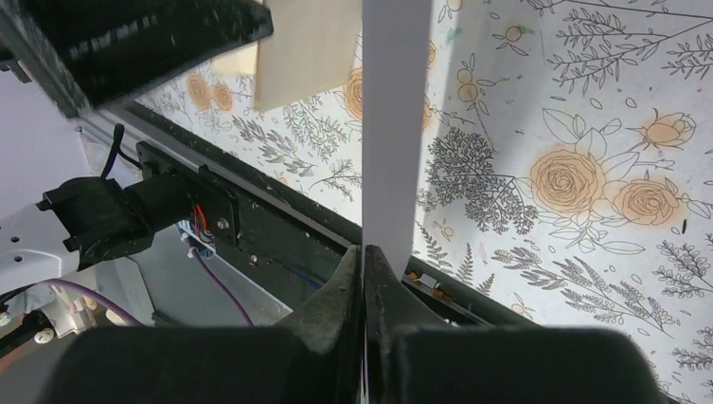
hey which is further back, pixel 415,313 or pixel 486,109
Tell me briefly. My answer is pixel 486,109.
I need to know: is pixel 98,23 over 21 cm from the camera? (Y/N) N.
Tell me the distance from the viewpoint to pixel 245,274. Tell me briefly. Estimated at 51.4 cm.
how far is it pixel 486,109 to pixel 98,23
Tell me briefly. My estimate is 19.8 cm.
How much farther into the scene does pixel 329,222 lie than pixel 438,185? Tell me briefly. 9.4 cm farther.
